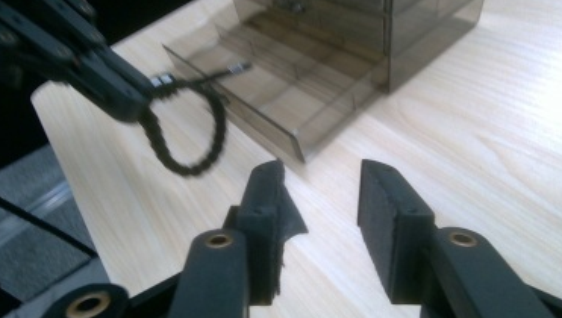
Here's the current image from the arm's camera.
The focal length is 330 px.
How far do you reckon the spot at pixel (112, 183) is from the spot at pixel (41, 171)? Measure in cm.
115.0 centimeters

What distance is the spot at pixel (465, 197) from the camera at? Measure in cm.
20.8 centimeters

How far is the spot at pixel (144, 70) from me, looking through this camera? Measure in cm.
40.2 centimeters

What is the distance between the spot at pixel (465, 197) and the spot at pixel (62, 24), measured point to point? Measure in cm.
26.6 centimeters

